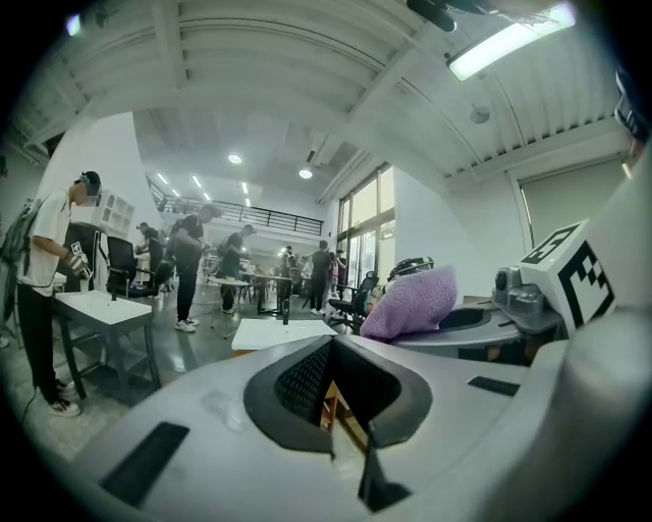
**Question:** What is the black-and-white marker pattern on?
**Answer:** The marker pattern is on a white box-shaped object at the right.

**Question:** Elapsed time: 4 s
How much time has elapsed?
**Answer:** 4 seconds

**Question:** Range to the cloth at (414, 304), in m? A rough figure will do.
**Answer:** 0.1

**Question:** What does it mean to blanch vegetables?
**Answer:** Boil briefly, then chill in ice water

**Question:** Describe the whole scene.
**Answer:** A fisheye camera looks out over a bright, high-ceilinged room where several people stand among tables and office chairs. Grey and black equipment fills the foreground, with a fuzzy purple item just behind it. Tall windows and a railed upper level are visible in the background.

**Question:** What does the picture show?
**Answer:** A wide-angle view of a large white indoor workspace with several people standing at tables and robot equipment in the foreground.

